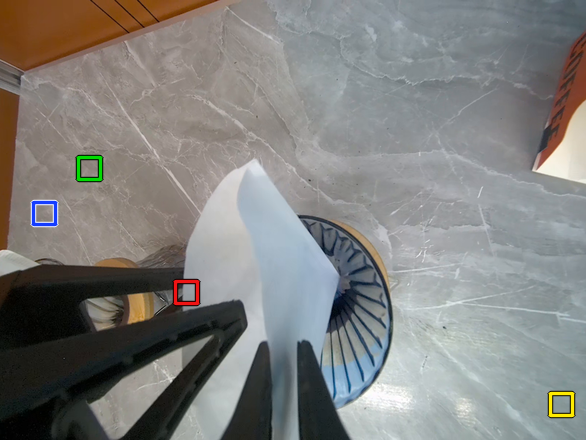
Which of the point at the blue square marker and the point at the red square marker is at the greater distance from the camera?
the point at the blue square marker
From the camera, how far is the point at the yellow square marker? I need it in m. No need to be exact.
0.24m
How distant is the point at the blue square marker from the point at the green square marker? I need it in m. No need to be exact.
0.14m
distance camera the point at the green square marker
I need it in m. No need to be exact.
0.44m
